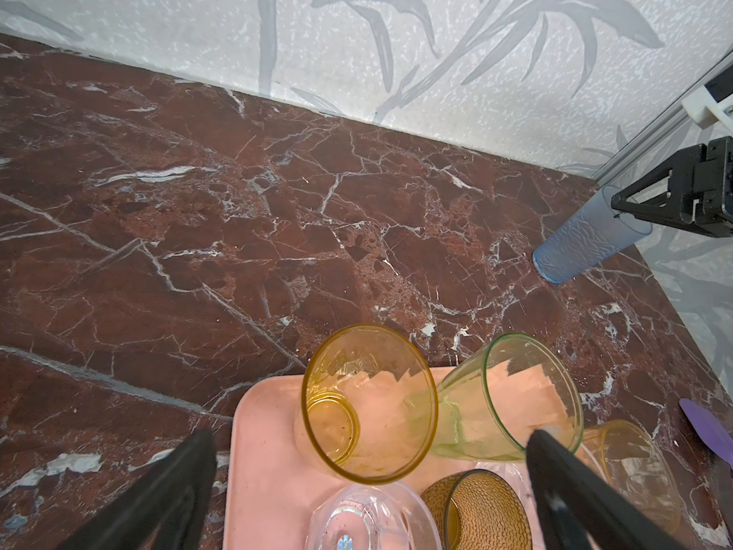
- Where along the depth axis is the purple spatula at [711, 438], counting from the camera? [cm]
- The depth is 42.6 cm.
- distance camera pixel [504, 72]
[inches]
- Around 21.6 in.
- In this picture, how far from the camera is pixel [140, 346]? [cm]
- Somewhere near 28.4 cm.
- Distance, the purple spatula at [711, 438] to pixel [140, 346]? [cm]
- About 72.5 cm, straight-line.
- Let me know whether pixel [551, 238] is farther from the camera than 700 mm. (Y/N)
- N
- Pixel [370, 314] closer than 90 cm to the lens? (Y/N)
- Y
